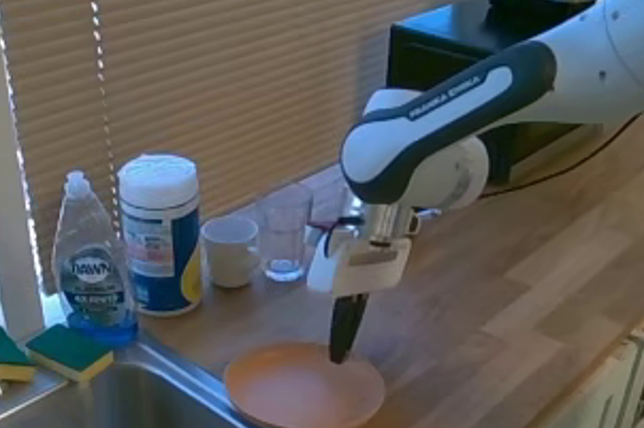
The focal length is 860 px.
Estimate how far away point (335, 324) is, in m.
1.092
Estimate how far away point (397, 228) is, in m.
1.041
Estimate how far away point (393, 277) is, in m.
1.134
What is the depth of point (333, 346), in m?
1.102
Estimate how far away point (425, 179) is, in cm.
91.3
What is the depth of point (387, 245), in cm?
105.7
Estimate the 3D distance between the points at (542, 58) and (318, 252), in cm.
33.9
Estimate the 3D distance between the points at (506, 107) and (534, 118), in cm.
3.3
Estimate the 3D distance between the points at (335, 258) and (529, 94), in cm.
29.8
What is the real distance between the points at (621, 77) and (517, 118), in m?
0.096
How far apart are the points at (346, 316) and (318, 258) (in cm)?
11.1
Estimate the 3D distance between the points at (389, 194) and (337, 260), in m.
0.121
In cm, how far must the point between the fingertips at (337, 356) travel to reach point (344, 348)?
2.3
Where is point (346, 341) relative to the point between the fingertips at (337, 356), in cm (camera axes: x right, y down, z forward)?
0.9, -2.1, -1.9
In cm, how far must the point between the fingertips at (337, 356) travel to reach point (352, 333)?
3.8
